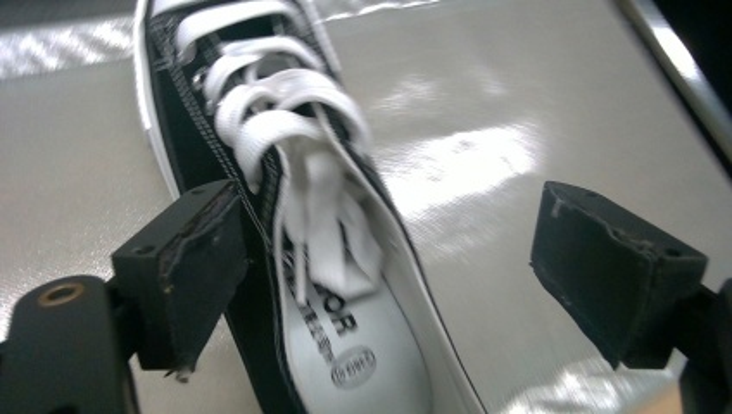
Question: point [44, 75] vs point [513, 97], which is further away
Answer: Point [513, 97]

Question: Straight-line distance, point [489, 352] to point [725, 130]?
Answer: 49.5cm

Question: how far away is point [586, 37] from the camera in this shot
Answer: 53.4cm

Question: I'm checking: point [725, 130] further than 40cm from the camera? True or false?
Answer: True

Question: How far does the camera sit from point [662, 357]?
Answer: 7.3cm

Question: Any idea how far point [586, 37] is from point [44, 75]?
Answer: 66.6cm

